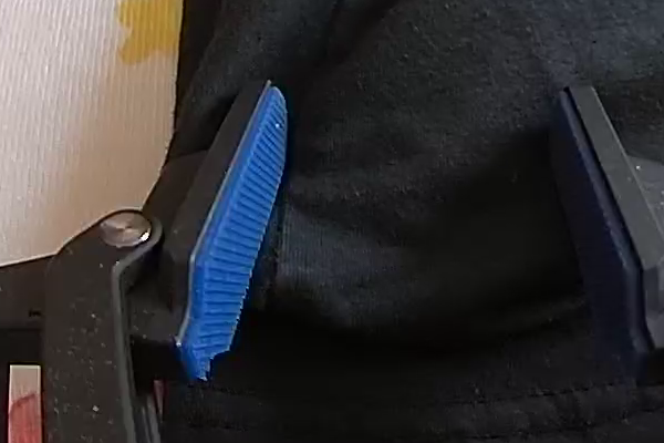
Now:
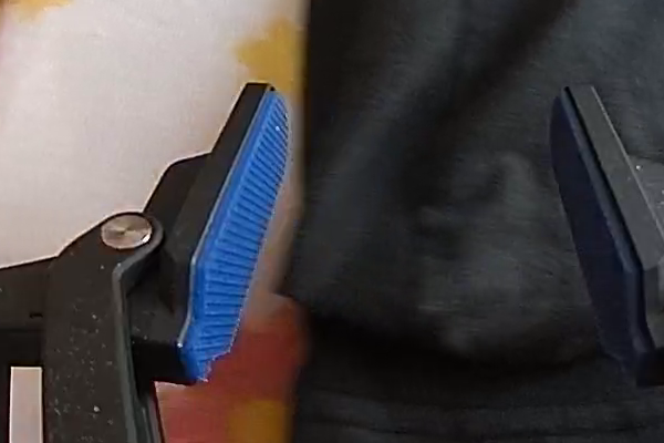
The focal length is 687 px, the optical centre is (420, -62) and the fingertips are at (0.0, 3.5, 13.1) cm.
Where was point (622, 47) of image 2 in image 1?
out of view
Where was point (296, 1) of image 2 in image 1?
out of view
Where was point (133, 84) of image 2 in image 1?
[13, 56]
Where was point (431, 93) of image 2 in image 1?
[312, 34]
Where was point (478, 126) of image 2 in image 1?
[367, 70]
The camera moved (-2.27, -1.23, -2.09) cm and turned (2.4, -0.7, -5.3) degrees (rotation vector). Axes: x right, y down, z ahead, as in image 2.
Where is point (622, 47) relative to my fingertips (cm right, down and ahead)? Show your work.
Match in image 1: out of view, so can't triangulate
Estimated depth ≈ 16.0 cm
Right of the camera ≈ 4.9 cm
Down from the camera ≈ 2.6 cm
Offset = (right, down, depth) − fingertips = (4.9, 2.6, 16.0) − (0.0, 3.5, 13.1) = (4.9, -0.9, 2.9) cm
Between the fingers? no
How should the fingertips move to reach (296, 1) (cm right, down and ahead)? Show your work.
Match in image 1: out of view, so can't triangulate
Estimated depth ≈ 18.2 cm
Right of the camera = (x − centre x) × depth / focal length = (296 − 420) × 18.2 / 687 = -3.3 cm
Down from the camera = (y − centre y) × depth / focal length = (1 − (-62)) × 18.2 / 687 = 1.7 cm
Offset = (right, down, depth) − fingertips = (-3.3, 1.7, 18.2) − (0.0, 3.5, 13.1) = (-3.3, -1.8, 5.1) cm
Between the fingers? no
